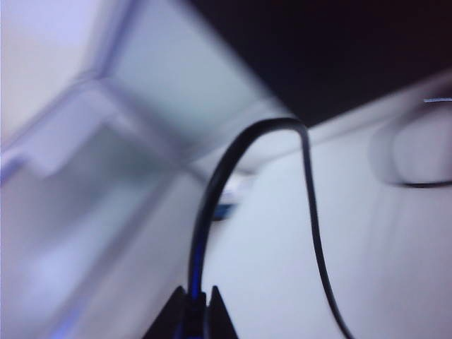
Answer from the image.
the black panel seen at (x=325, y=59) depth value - 27.7 cm
